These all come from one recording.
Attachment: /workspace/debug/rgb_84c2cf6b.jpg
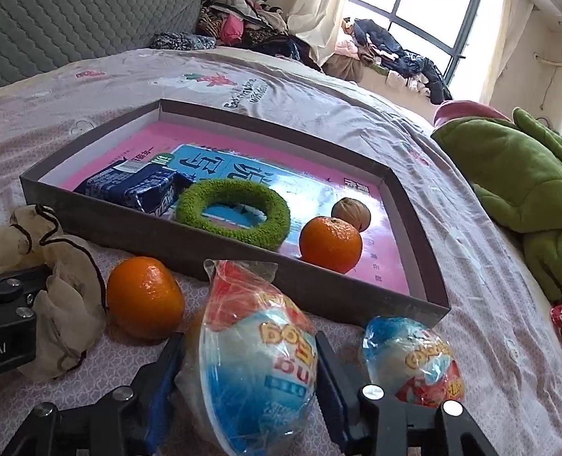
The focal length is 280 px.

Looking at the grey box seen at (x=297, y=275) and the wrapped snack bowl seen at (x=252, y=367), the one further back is the grey box.
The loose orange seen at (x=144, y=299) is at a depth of 4in.
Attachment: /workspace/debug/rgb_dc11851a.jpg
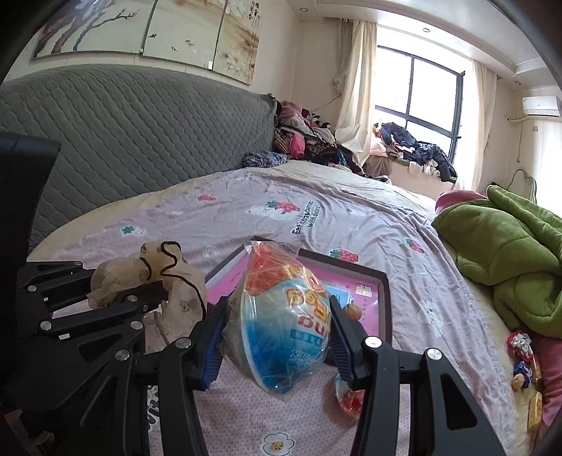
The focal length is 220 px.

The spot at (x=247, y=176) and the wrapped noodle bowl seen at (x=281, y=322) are 40in apart.
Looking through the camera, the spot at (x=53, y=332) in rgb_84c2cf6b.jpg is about 3in away.
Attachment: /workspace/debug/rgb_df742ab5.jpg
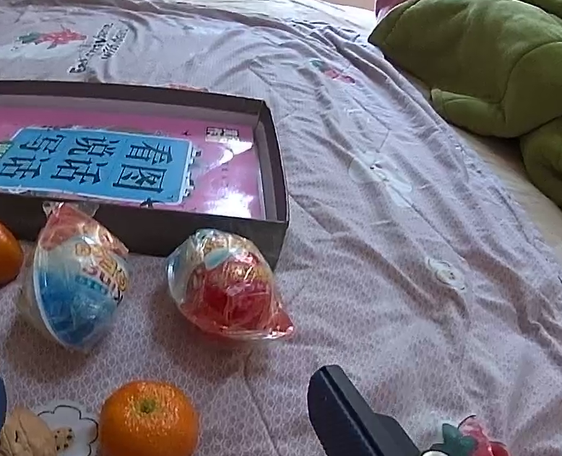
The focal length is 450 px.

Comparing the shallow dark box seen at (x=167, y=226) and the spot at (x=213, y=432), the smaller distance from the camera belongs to the spot at (x=213, y=432).
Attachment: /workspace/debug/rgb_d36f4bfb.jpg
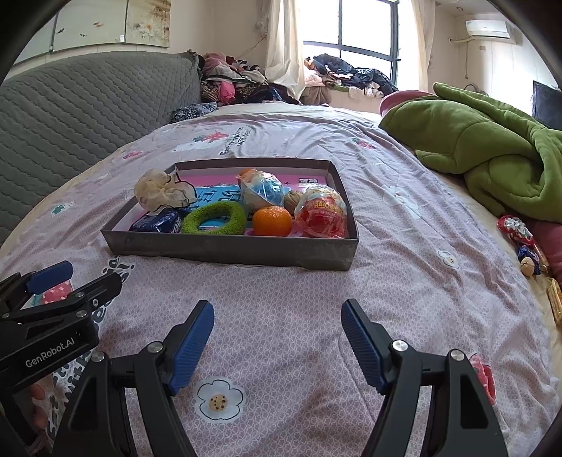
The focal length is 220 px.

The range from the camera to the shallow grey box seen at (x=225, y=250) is 8in.
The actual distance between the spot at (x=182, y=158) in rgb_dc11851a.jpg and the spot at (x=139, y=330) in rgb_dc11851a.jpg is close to 40in.
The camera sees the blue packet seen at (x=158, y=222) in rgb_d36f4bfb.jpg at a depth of 8in.
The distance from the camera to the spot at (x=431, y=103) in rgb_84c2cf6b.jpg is 93in.
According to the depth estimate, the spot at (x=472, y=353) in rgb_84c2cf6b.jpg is 7in from the camera.
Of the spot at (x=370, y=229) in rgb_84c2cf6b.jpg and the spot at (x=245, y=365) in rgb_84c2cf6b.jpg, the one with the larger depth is the spot at (x=370, y=229) in rgb_84c2cf6b.jpg.
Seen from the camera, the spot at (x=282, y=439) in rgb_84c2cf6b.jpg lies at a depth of 3in.
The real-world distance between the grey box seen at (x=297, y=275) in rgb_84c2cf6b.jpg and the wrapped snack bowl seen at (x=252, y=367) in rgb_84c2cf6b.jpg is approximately 3in.
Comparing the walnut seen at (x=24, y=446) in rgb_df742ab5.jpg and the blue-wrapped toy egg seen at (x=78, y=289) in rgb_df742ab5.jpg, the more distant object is the blue-wrapped toy egg.
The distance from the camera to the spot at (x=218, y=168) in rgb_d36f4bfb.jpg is 15in.
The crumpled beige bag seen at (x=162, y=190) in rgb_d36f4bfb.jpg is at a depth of 9in.
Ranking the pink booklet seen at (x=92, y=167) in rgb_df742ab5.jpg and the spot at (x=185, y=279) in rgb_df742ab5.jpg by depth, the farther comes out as the pink booklet seen at (x=92, y=167) in rgb_df742ab5.jpg.
